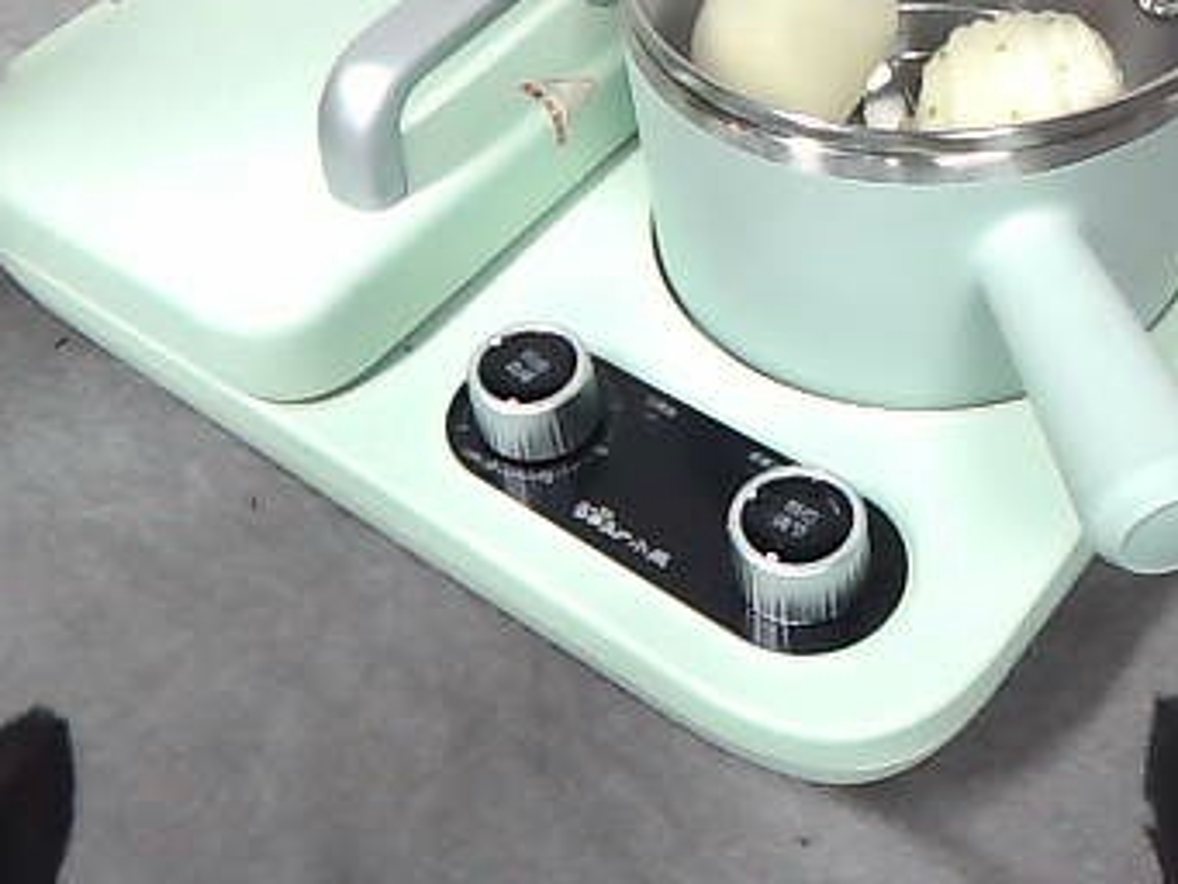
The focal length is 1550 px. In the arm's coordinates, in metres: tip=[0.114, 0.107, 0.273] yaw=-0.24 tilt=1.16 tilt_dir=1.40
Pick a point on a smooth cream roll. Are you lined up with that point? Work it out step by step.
Smooth cream roll: pixel (796, 18)
Spot straight below the gripper: below the picture
Gap right in the picture ≈ 0.030 m
Gap up in the picture ≈ 0.299 m
Picture right, in the arm's axes = (cos(yaw), sin(yaw)) = (cos(-0.24), sin(-0.24)) = (0.971, -0.238)
Picture up, in the arm's axes = (-sin(yaw), cos(yaw)) = (0.238, 0.971)
Move = gap right * picture right + gap up * picture up = 0.030 * (0.971, -0.238) + 0.299 * (0.238, 0.971) = (0.100, 0.283) m
Target = tip + move = (0.114, 0.107) + (0.100, 0.283) = (0.214, 0.390) m
Length of the move = sqrt(0.100^2 + 0.283^2) = 0.300 m
Lined up (within 0.02 m)? 0.300 >= 0.02, so no
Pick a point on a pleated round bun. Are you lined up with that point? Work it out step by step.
Pleated round bun: pixel (1020, 74)
Spot straight below the gripper: below the picture
Gap right in the picture ≈ 0.082 m
Gap up in the picture ≈ 0.262 m
Picture right, in the arm's axes = (cos(yaw), sin(yaw)) = (cos(-0.24), sin(-0.24)) = (0.971, -0.238)
Picture up, in the arm's axes = (-sin(yaw), cos(yaw)) = (0.238, 0.971)
Move = gap right * picture right + gap up * picture up = 0.082 * (0.971, -0.238) + 0.262 * (0.238, 0.971) = (0.142, 0.235) m
Target = tip + move = (0.114, 0.107) + (0.142, 0.235) = (0.256, 0.342) m
Length of the move = sqrt(0.142^2 + 0.235^2) = 0.275 m
Lined up (within 0.02 m)? 0.275 >= 0.02, so no
